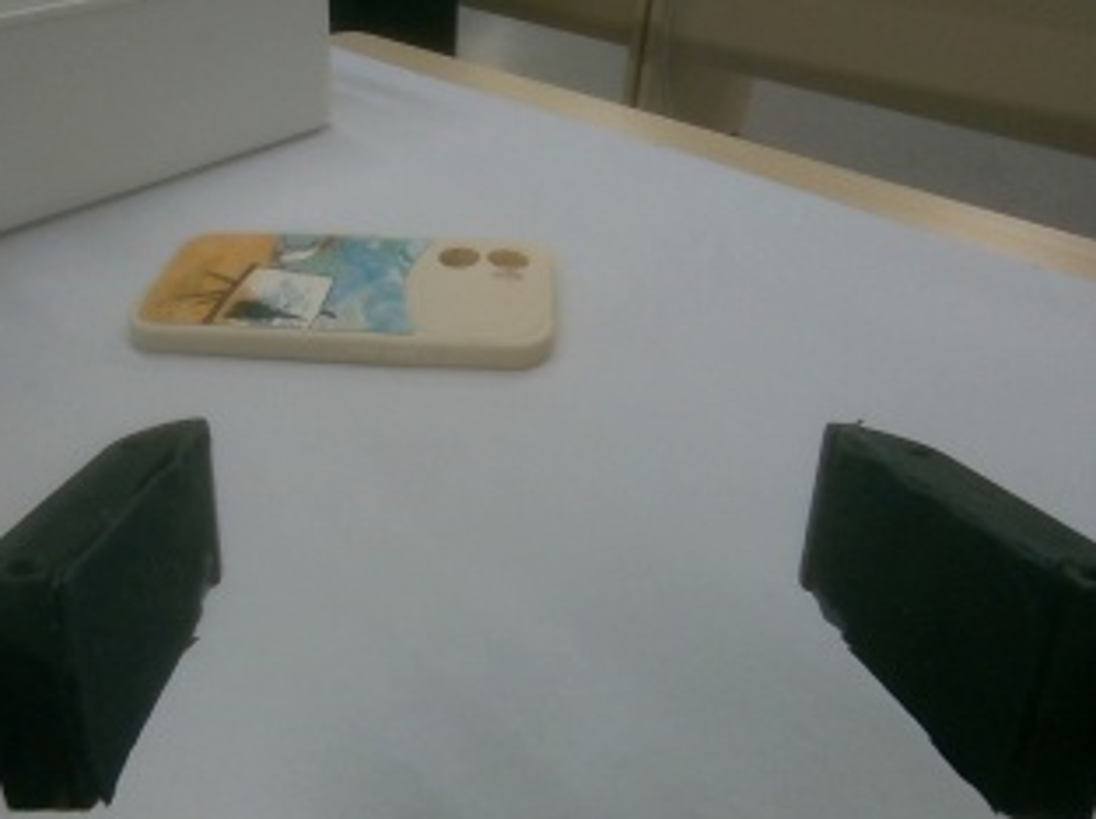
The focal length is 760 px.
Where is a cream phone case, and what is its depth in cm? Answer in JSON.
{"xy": [299, 295], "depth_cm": 30.8}
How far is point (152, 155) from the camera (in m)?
0.399
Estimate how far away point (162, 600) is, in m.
0.080
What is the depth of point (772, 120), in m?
2.295
